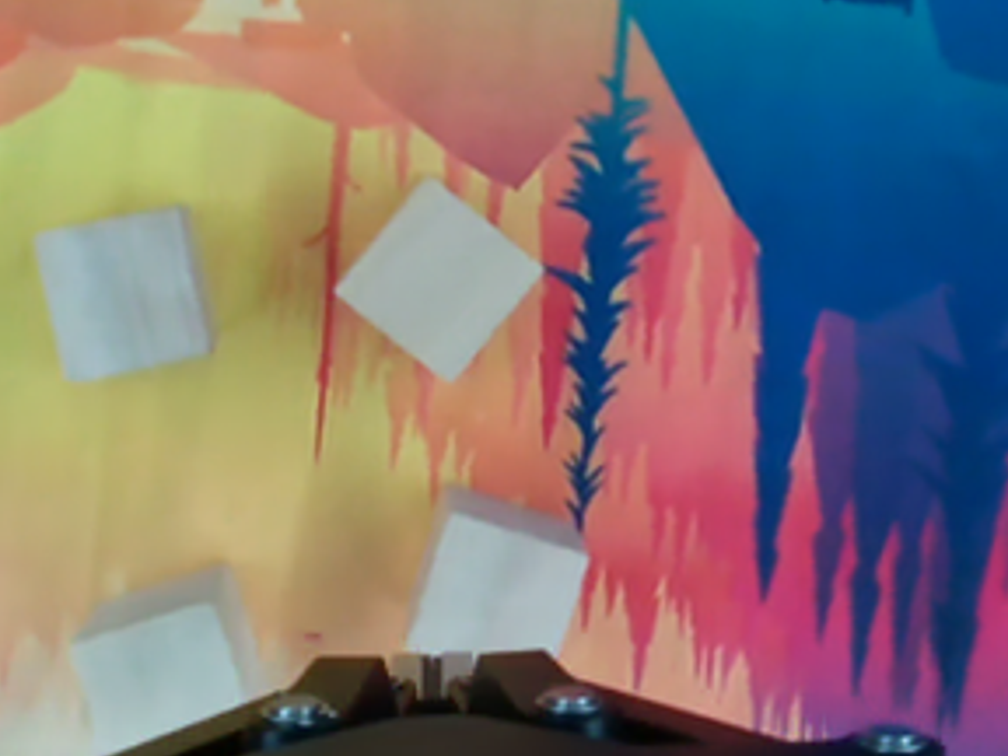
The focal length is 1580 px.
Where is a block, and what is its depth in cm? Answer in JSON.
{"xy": [442, 278], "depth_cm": 31.4}
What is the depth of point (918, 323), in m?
0.346
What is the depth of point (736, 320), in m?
0.345
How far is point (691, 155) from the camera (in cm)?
34.1
